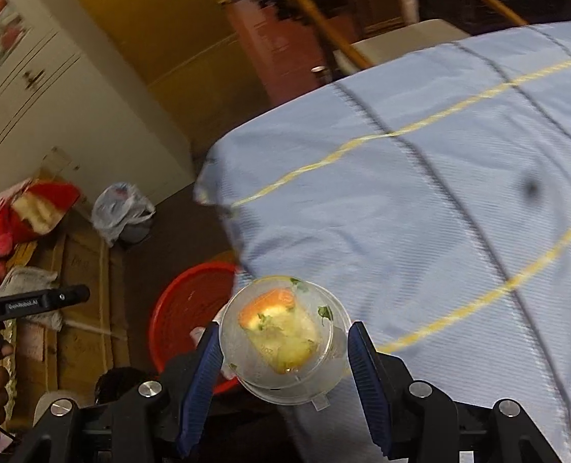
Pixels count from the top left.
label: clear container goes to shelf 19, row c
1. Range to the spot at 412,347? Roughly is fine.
Approximately 166 millimeters.
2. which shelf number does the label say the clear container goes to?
shelf 19
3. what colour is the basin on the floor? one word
red
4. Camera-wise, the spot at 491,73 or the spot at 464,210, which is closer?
The closer one is the spot at 464,210.
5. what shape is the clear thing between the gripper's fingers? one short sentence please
it's round.
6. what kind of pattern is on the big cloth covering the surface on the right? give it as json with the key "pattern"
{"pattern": "stripes"}
